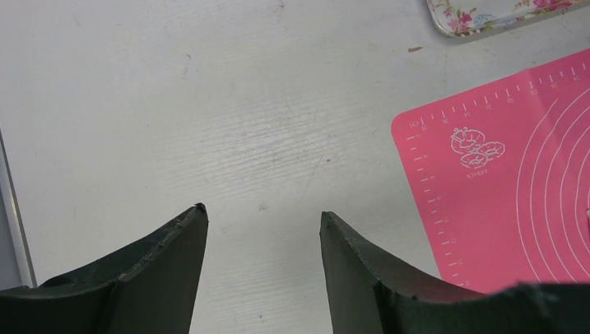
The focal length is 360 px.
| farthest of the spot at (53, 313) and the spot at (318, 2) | spot at (318, 2) |
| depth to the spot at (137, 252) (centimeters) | 9.2 |
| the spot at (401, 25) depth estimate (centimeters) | 32.3 |
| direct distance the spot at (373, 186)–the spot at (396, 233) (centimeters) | 4.6 |
